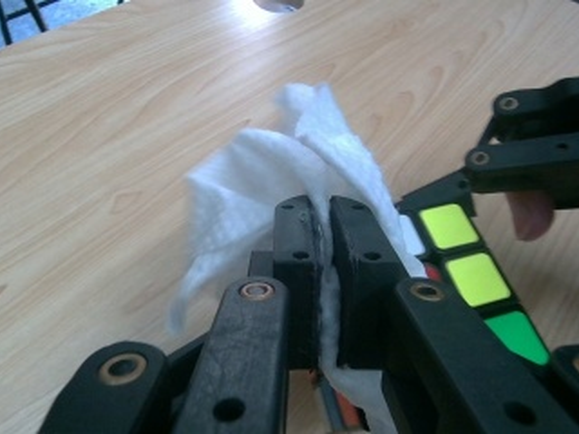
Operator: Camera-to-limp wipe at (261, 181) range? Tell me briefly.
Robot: 0.116 m or so.
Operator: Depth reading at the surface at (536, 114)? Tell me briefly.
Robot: Depth: 0.134 m.
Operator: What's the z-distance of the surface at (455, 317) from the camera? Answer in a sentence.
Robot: I'd say 0.063 m.
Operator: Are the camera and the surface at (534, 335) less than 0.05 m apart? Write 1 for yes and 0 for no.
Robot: 0
